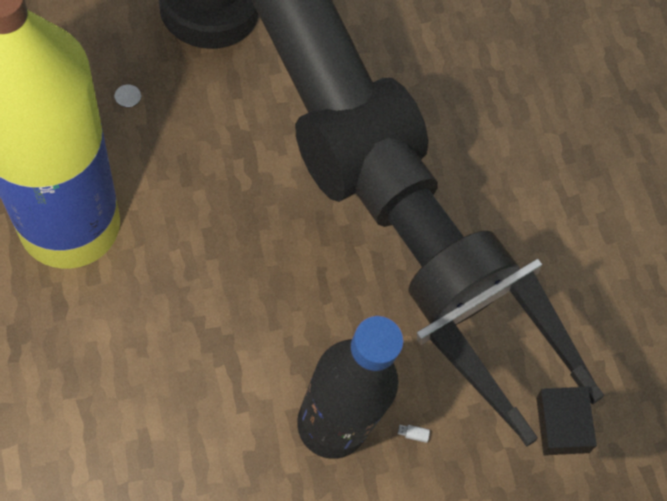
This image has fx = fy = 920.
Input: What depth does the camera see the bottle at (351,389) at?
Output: 0.614 m.
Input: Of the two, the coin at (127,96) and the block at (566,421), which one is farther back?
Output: The coin.
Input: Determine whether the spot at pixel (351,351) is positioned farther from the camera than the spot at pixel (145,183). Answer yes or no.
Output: No.
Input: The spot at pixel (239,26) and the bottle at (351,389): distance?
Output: 0.424 m.
